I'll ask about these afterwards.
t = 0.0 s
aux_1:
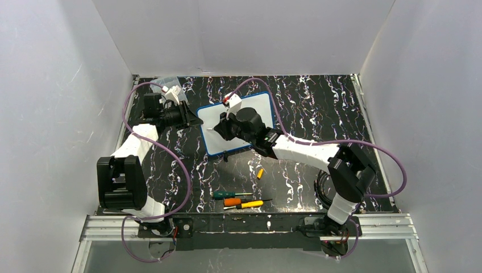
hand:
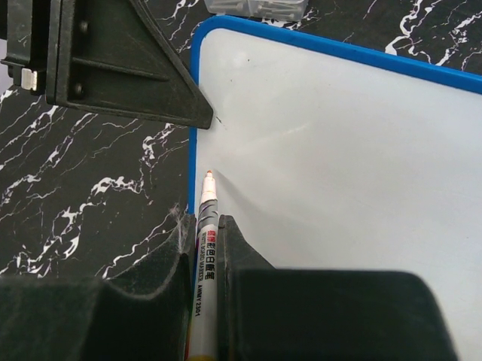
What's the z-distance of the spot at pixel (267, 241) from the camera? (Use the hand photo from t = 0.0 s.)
Around 8 inches
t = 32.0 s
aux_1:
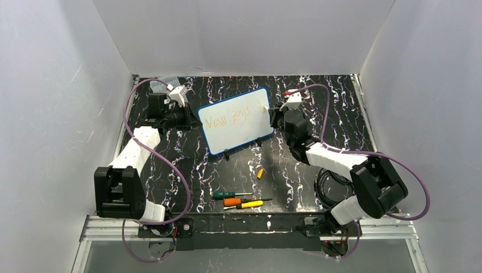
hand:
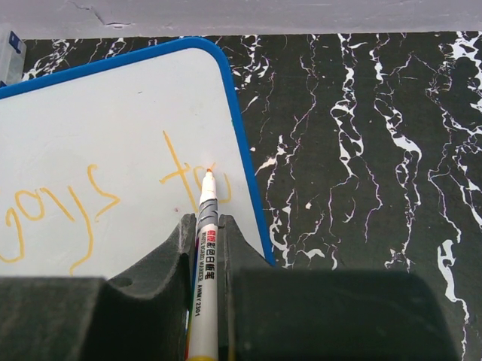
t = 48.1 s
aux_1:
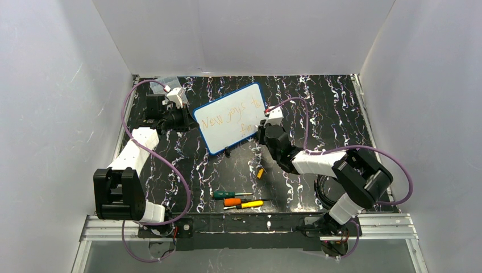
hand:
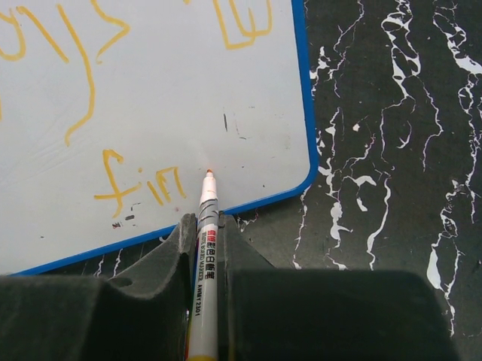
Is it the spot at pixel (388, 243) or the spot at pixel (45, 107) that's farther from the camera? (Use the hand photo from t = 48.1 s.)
The spot at pixel (388, 243)
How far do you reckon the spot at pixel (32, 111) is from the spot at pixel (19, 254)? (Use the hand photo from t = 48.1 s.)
Around 4 inches
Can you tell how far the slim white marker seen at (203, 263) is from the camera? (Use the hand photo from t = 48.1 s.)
Around 4 inches
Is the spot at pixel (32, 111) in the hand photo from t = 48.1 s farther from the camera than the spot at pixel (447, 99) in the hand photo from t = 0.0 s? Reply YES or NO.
YES
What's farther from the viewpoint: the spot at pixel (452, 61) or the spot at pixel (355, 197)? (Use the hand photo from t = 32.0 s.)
The spot at pixel (452, 61)
